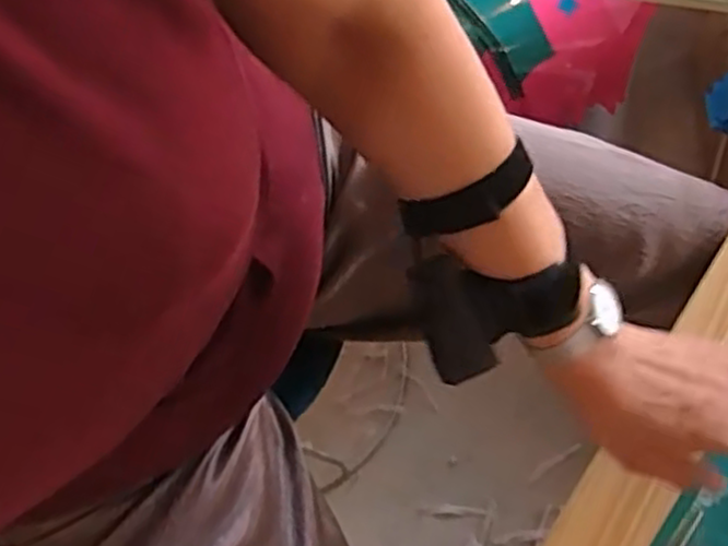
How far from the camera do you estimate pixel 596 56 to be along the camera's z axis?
971mm

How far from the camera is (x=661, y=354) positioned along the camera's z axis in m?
0.443

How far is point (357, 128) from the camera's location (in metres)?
0.389

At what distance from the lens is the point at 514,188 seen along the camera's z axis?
398 mm

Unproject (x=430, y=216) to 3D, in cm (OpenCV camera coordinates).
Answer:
(3.6, -2.9, 40.9)

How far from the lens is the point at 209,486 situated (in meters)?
0.560

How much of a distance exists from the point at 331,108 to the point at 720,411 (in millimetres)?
275

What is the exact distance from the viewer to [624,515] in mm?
495

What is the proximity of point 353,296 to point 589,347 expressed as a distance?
0.233m

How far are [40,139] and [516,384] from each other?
910 mm

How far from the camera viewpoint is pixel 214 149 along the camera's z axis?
0.249 metres

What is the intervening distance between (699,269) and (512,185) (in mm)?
240

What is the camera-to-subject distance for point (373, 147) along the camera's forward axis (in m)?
0.398

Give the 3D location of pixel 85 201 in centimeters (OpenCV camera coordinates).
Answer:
(-7.1, -1.8, 21.9)

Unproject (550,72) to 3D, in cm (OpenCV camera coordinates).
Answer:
(24.3, -25.8, 100.5)

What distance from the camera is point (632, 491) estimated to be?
493 millimetres

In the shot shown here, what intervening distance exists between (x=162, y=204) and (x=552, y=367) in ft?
0.883
